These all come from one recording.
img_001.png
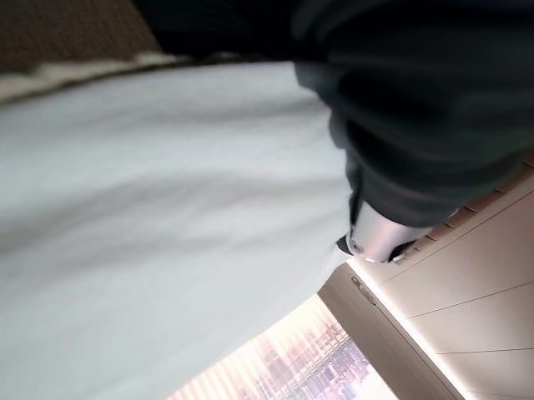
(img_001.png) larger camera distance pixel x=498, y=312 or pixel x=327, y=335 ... Pixel x=327, y=335.
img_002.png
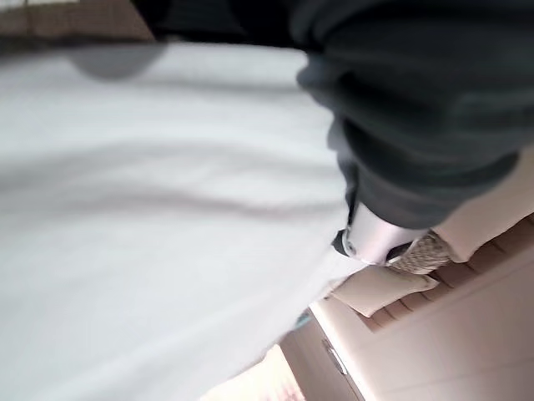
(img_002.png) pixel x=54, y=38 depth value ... 145 mm.
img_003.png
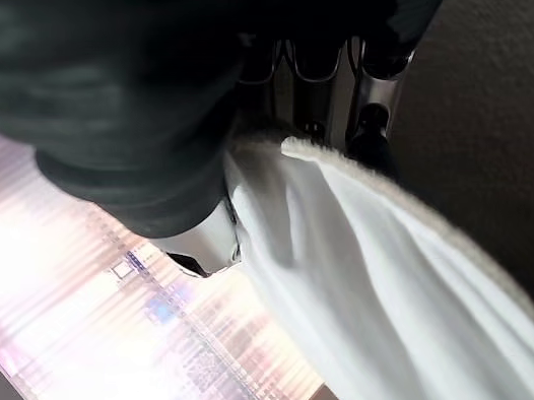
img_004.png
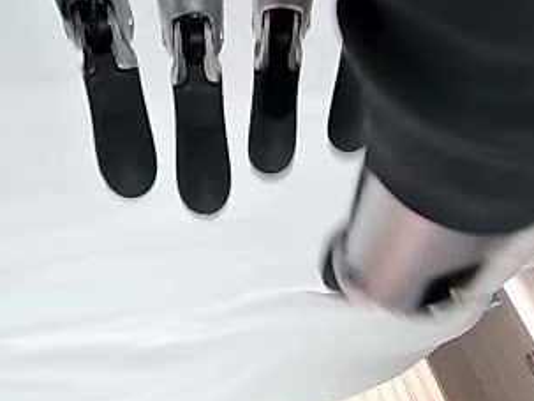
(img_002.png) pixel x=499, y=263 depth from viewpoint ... 946 mm.
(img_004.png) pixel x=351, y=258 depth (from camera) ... 213 mm.
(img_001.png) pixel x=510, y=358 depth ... 1120 mm.
